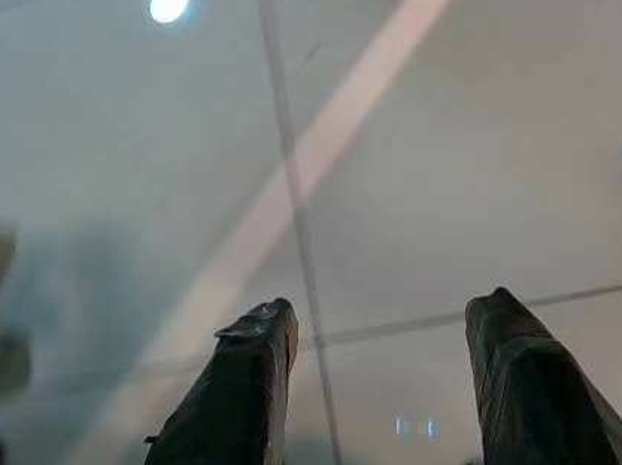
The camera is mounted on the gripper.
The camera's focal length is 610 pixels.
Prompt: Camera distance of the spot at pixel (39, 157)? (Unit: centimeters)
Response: roughly 84 cm

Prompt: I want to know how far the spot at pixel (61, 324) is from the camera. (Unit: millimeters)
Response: roughly 807 mm

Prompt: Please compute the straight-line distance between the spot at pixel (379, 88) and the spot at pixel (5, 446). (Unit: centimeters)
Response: roughly 67 cm

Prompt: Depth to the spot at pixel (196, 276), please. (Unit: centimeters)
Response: roughly 76 cm

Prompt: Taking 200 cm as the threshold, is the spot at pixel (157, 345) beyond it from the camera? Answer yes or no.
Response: no

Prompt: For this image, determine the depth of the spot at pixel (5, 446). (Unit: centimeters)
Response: roughly 81 cm

